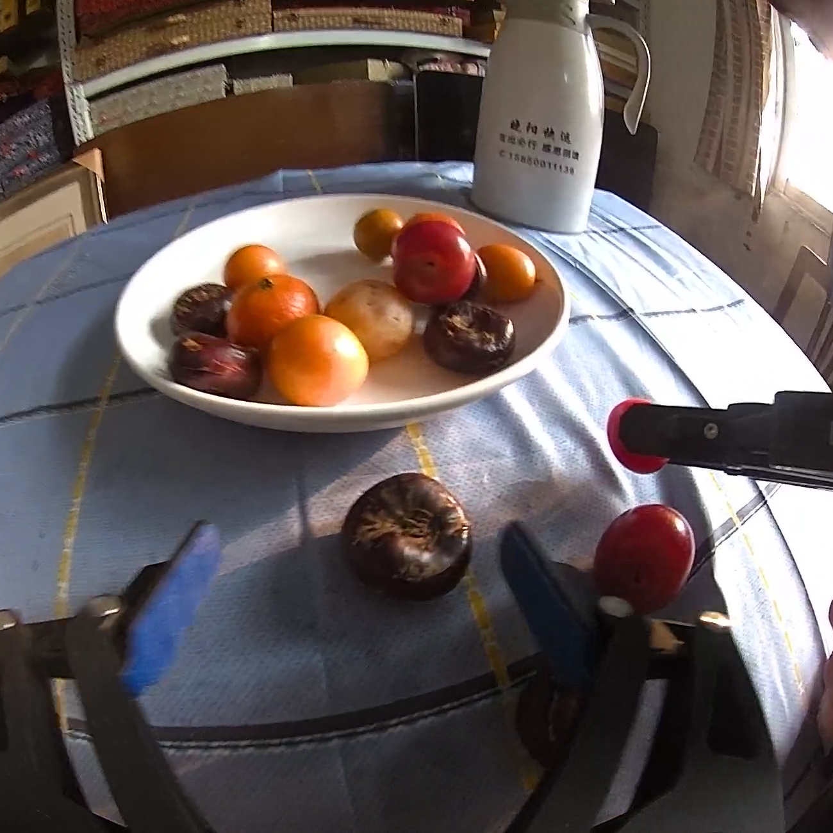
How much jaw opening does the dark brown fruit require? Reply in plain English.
Around 0.039 m, I'd say.
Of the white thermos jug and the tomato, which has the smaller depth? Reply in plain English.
I'd say the tomato.
